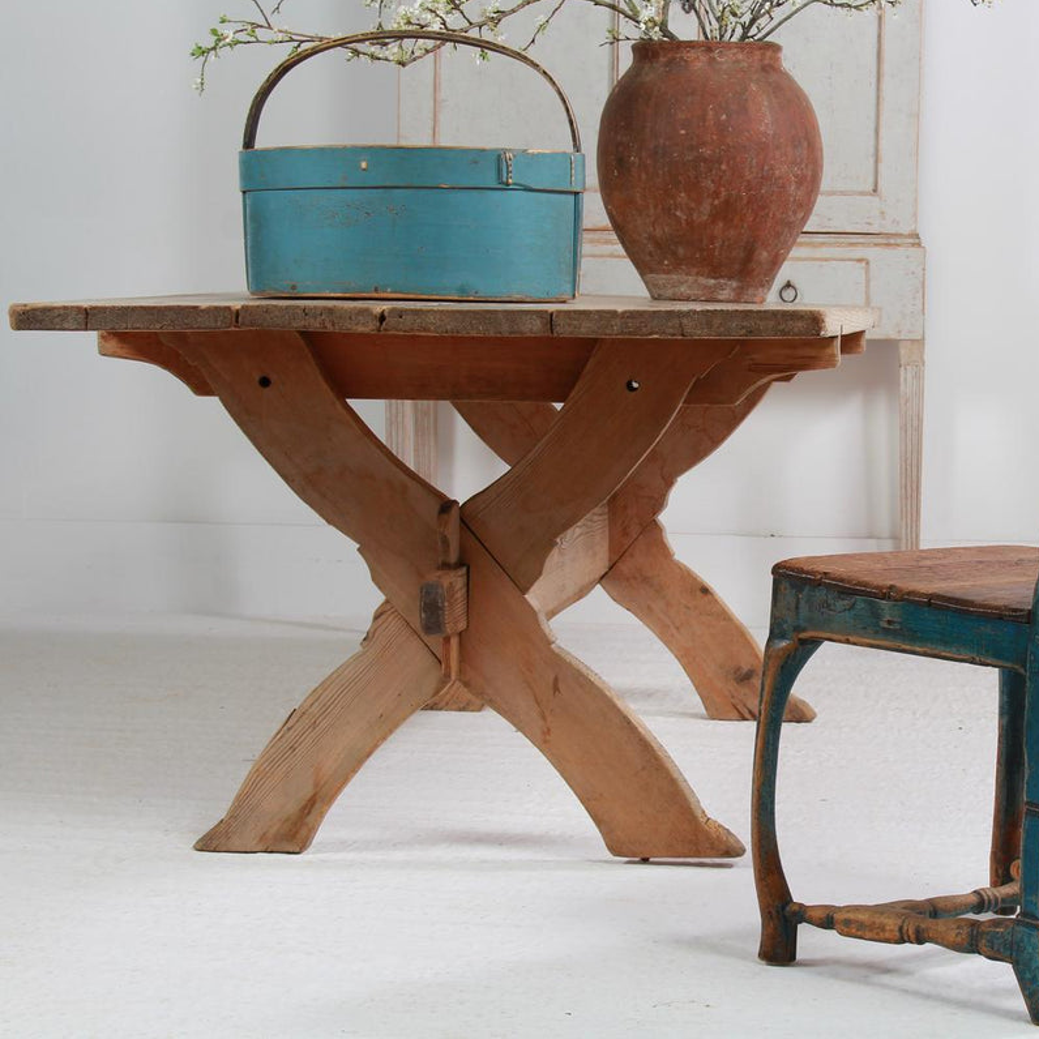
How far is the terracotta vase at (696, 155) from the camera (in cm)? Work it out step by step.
Endpoints: (709, 41), (709, 302)
Physical span ≈ 33.5 cm
Apparent span = 302 - 41 = 261 px
Focal length ≈ 3340 px
Depth = focal length · physical span / apparent span = 3340 · 33.5 / 261 = 428.7 cm
